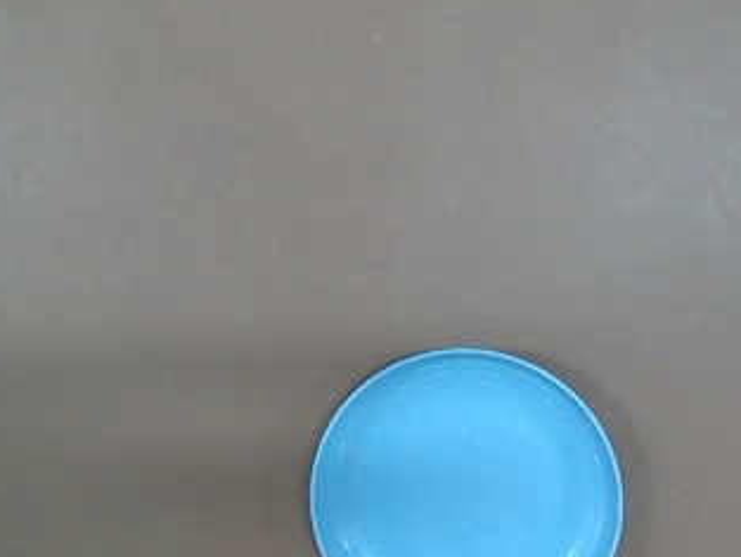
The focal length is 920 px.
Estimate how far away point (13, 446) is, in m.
0.62
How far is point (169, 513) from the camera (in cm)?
61.8
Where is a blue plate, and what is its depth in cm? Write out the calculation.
Position in the image: (467, 484)
Edges: (313, 501), (621, 501)
Size in the image = 621 - 313 = 308 px
True size ≈ 19.6 cm
Depth = focal length * true size / size in the image = 920 * 19.6 / 308 = 58.5 cm
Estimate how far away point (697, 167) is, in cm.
57.2
